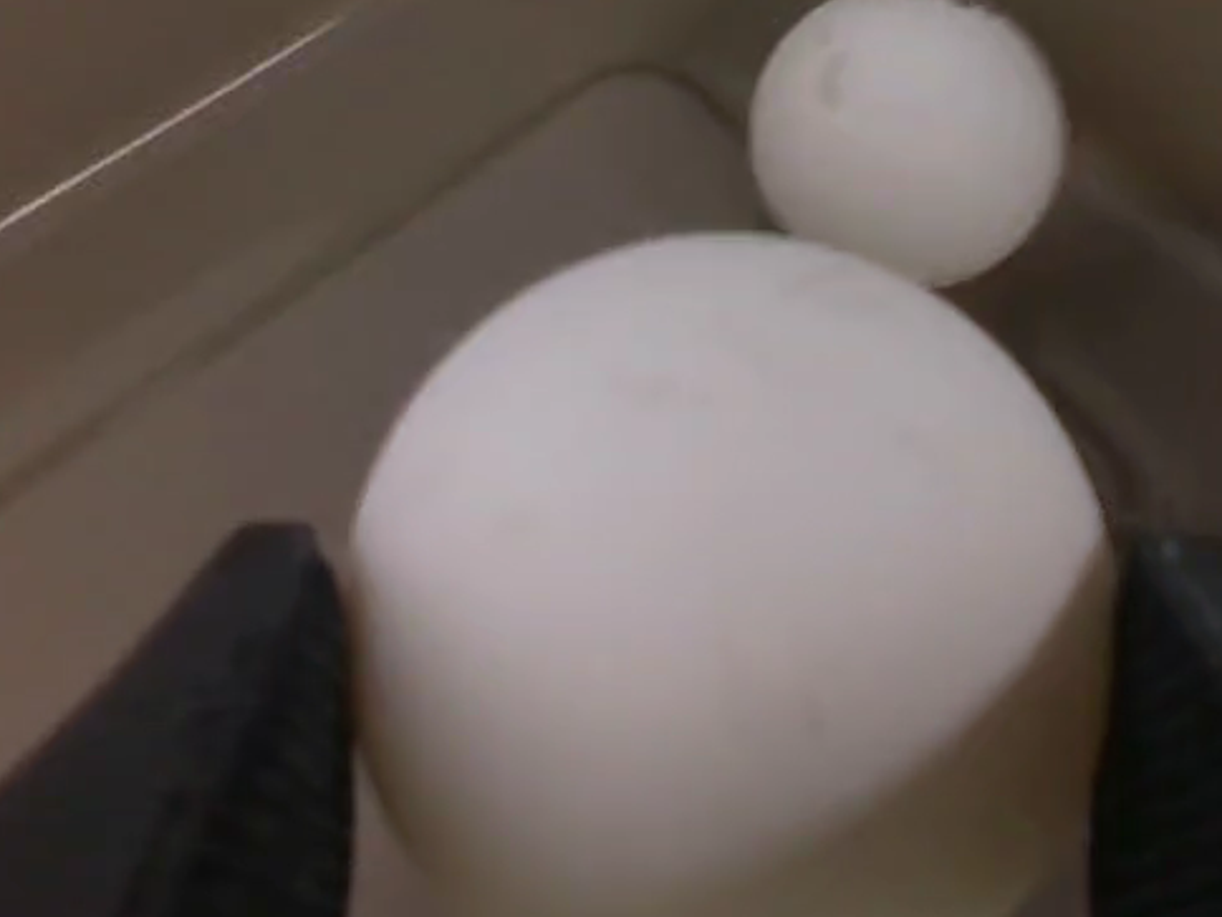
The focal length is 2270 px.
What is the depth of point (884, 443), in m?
0.112
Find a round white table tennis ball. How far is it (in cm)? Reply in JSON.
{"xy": [733, 546], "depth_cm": 10.7}
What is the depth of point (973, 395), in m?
0.117
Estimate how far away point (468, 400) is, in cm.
11.5
